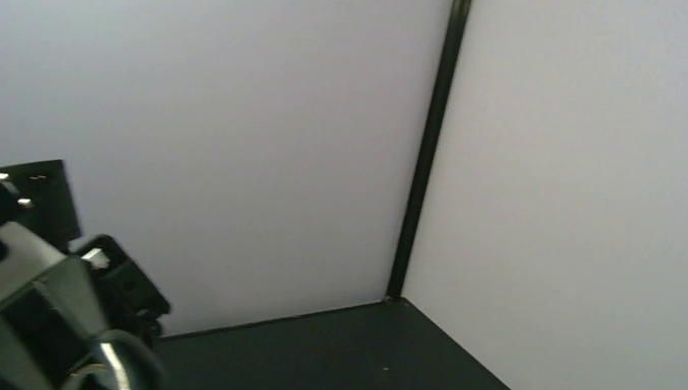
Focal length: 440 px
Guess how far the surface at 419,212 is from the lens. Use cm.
~101.8 centimetres
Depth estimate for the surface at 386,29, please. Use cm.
~84.6 centimetres
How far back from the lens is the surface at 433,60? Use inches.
~36.5 inches
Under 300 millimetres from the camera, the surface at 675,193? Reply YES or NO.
NO
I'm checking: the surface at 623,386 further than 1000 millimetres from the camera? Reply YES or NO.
NO
